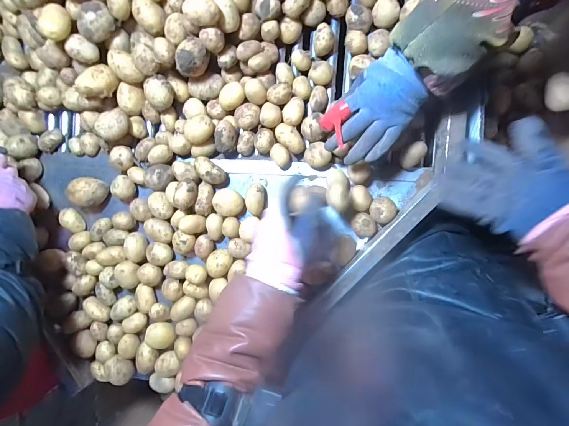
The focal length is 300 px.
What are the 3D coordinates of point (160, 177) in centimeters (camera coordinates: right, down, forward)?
(-22.9, -6.6, 54.5)

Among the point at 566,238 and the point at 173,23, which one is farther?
the point at 173,23

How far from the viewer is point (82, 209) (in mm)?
634

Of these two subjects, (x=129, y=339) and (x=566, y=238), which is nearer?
(x=566, y=238)

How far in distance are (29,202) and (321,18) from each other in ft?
1.974

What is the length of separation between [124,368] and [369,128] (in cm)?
61.5

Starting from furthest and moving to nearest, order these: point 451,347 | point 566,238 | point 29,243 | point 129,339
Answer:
point 129,339
point 29,243
point 566,238
point 451,347

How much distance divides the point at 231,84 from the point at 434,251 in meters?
0.422

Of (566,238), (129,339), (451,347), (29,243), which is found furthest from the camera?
(129,339)

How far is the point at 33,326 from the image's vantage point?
45.0 centimetres

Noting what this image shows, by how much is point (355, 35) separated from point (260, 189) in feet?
0.989

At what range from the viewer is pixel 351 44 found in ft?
1.637

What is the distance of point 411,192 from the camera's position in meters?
0.499

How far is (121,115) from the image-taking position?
0.541m

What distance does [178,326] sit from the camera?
55.3 centimetres

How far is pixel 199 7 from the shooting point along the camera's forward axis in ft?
1.409

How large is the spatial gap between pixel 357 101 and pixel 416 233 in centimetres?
21.3

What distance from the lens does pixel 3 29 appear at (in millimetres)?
619

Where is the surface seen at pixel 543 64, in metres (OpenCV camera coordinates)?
(0.555, -0.318, 0.635)

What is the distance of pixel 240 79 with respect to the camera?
538 millimetres

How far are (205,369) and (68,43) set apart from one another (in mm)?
568

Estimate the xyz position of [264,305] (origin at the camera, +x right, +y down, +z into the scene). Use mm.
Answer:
(-22, 102, 325)
